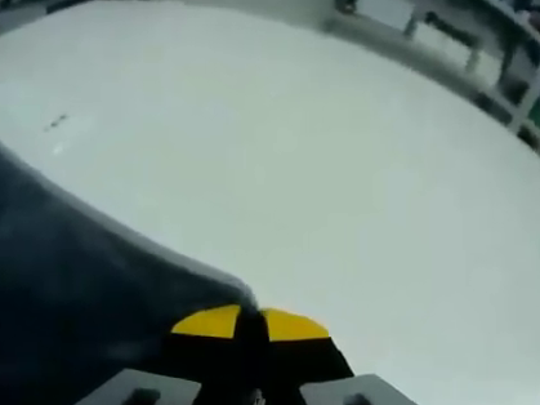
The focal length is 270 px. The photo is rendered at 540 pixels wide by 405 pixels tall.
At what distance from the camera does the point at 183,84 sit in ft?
0.84

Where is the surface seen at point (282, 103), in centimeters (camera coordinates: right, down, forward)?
(1.4, -9.9, 26.6)

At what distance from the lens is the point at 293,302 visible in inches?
5.31

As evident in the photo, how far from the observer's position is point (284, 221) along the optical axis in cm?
16.8

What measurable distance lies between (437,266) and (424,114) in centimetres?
28.3

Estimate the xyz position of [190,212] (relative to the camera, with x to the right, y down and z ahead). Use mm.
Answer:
(-47, 6, 156)

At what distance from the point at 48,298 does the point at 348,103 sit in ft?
1.10

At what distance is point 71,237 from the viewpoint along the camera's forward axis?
120 millimetres

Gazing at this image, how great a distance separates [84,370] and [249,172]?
0.16 metres

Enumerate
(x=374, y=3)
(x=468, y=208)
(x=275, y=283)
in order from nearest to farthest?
(x=275, y=283) < (x=468, y=208) < (x=374, y=3)

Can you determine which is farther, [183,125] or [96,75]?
[96,75]

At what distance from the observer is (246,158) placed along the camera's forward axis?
7.82 inches

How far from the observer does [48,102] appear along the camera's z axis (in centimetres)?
19.7

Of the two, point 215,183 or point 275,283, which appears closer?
point 275,283

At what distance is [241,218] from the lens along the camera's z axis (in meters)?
0.16

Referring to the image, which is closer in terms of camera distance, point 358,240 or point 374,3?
point 358,240

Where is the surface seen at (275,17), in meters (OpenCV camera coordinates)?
(0.080, -1.550, 1.935)

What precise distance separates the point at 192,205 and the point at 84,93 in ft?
0.62

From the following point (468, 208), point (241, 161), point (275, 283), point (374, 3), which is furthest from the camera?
point (374, 3)

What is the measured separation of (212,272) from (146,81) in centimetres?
22.3

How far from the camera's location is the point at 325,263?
154mm

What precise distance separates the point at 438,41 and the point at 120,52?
1.95m

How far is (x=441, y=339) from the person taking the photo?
13.2 cm
